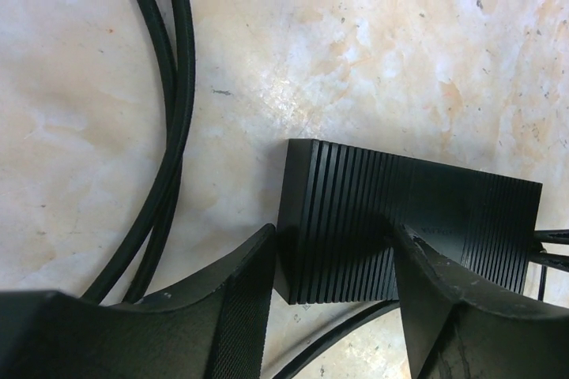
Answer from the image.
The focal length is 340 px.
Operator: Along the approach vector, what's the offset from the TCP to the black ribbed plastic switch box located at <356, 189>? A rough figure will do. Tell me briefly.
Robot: Roughly 0.01 m ahead of the tips.
